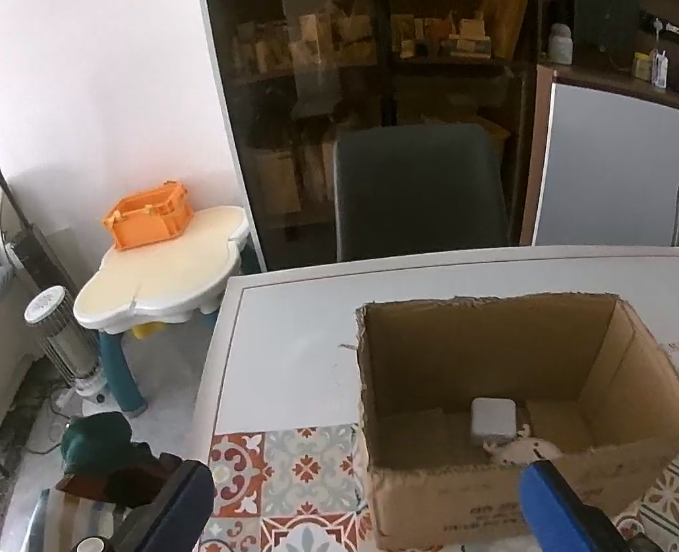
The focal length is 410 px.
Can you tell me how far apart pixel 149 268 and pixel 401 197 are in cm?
83.8

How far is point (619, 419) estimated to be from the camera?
285mm

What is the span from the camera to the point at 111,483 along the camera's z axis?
1.138 feet

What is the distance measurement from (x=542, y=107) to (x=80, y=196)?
1.708 meters

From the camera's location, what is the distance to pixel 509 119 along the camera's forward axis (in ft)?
3.649

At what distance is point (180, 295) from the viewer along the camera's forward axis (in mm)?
1074

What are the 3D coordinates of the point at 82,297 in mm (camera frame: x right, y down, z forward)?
(-862, 30, 1168)

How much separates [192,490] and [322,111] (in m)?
1.139

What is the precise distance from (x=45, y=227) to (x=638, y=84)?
2.358 metres

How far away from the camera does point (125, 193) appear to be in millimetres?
1476

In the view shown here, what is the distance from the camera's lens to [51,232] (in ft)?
5.038

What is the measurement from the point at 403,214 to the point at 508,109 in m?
0.576

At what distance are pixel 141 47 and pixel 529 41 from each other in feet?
4.080

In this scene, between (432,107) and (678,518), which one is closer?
(678,518)

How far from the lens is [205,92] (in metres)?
1.296

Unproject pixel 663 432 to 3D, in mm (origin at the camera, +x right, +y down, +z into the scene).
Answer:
(245, 105, 216)

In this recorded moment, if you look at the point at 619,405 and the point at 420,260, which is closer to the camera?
the point at 619,405

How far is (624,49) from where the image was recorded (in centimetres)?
103.3

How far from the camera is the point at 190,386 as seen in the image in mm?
1415

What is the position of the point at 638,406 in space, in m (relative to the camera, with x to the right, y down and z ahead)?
(0.249, 0.097, 0.257)

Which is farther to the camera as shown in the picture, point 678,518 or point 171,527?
point 678,518

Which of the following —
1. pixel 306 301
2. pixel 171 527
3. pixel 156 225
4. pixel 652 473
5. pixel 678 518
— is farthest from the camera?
pixel 156 225

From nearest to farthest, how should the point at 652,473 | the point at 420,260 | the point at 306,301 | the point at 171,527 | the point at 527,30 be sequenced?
the point at 171,527, the point at 652,473, the point at 306,301, the point at 420,260, the point at 527,30
